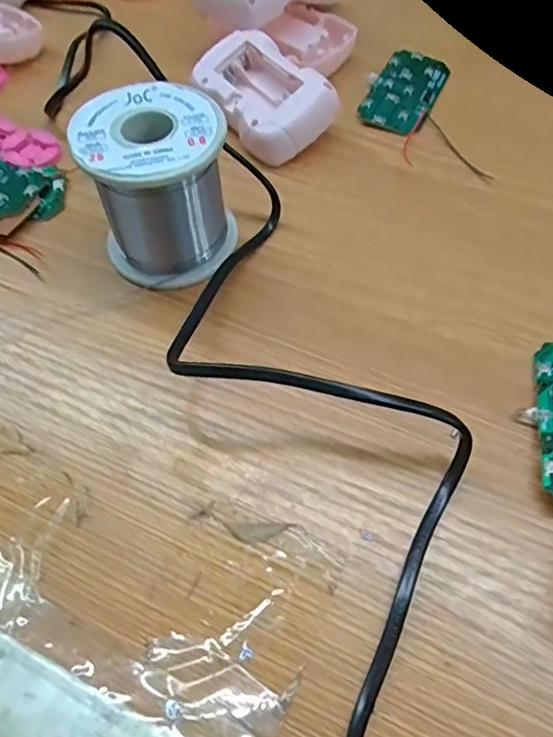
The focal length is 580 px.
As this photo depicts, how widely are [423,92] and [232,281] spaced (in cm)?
17.8

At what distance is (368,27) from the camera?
1.312 ft

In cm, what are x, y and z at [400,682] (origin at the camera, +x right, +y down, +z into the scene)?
(3.9, 9.9, 18.4)

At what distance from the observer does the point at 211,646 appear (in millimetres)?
189

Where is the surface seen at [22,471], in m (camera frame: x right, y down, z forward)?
(-0.097, 0.040, 0.224)

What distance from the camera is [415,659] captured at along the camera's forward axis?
0.19 m

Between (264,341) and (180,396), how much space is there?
0.143ft

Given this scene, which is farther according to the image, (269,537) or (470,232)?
(470,232)

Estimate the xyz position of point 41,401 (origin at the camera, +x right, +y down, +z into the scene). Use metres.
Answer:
(-0.097, 0.014, 0.242)

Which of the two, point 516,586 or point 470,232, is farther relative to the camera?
point 470,232

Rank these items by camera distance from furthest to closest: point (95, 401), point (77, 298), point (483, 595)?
point (77, 298) → point (95, 401) → point (483, 595)

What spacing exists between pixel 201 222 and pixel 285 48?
158mm

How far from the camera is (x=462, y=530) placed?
0.21 meters

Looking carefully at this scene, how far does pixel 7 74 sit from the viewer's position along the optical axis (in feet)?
1.21

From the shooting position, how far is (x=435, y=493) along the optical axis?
0.21 metres

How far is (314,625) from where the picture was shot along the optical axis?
0.633 feet

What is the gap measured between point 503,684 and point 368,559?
0.180 ft

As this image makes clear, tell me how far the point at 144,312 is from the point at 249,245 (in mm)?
60

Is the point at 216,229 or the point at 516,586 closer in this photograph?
the point at 516,586

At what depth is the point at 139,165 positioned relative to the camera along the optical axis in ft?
0.73

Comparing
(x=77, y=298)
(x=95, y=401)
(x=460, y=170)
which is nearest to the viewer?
(x=95, y=401)

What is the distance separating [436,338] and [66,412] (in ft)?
0.52

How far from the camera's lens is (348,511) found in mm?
213
